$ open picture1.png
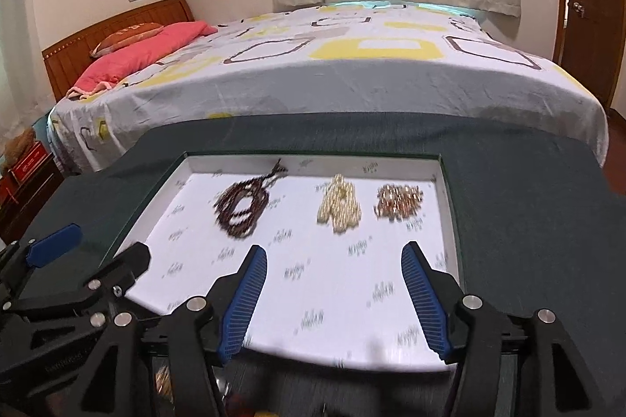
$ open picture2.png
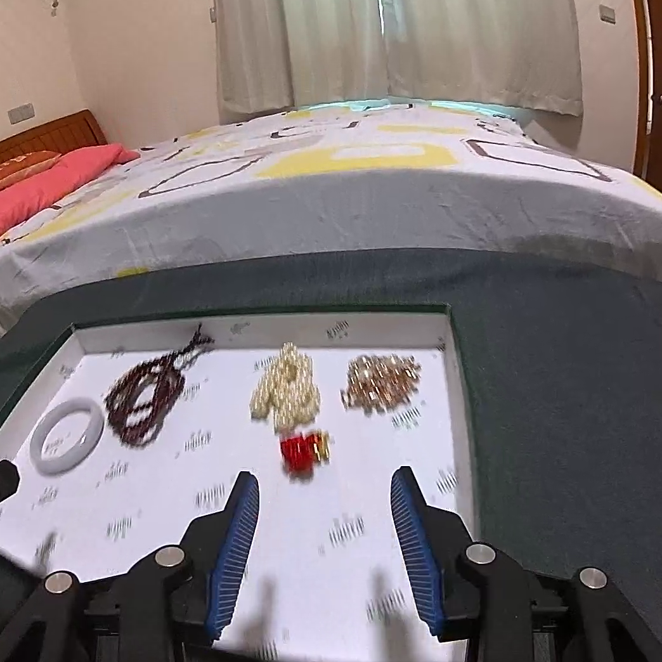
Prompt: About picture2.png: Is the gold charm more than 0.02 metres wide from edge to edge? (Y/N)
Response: Y

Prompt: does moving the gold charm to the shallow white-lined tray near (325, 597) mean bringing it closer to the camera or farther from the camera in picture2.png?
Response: closer

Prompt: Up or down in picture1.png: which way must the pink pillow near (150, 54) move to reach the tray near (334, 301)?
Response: down

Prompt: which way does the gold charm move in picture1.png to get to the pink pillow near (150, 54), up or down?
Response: up

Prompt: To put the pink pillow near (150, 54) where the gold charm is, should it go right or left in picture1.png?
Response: right

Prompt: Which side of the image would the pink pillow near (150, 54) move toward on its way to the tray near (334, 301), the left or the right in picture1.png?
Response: right

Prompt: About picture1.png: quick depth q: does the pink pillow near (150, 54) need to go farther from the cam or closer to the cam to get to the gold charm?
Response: closer

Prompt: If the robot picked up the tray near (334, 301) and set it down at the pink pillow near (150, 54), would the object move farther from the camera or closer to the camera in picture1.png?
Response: farther

